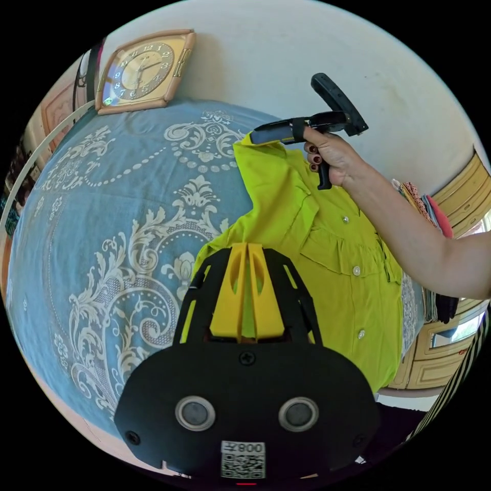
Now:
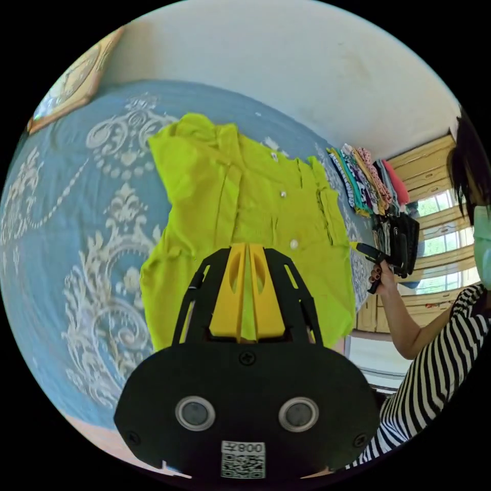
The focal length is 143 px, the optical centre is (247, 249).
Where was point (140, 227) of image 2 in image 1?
[208, 215]
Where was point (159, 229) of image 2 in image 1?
[228, 223]
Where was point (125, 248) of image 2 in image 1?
[187, 230]
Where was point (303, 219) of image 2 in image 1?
[364, 248]
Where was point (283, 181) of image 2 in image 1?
[345, 208]
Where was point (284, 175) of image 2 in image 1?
[346, 203]
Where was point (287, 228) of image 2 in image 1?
[350, 253]
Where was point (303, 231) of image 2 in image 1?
[364, 259]
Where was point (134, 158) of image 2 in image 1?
[212, 158]
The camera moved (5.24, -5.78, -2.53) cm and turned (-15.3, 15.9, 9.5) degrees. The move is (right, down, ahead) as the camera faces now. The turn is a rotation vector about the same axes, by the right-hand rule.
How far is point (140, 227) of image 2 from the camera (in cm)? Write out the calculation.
In image 1: (208, 215)
Lens distortion: too large to triangulate
Estimated depth: about 21.1 cm
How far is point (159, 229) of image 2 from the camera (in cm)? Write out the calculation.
In image 1: (228, 223)
Lens distortion: too large to triangulate
Estimated depth: about 23.0 cm
